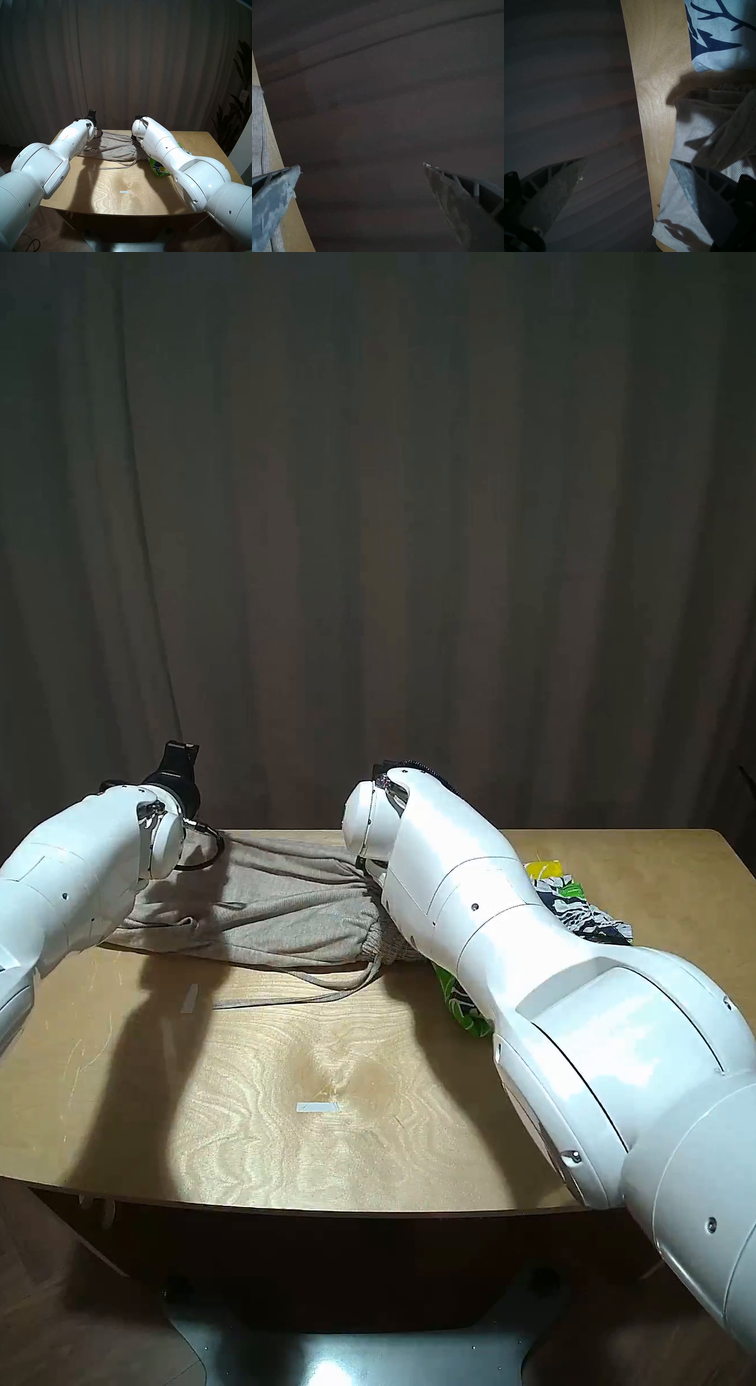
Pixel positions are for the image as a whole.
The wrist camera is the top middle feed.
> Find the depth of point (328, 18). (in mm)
652 mm
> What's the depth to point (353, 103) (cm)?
71.7 cm
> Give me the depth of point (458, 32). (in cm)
58.7 cm
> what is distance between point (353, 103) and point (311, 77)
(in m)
0.212 m
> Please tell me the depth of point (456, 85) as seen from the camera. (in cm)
62.8 cm
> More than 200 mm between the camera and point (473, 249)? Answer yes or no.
no
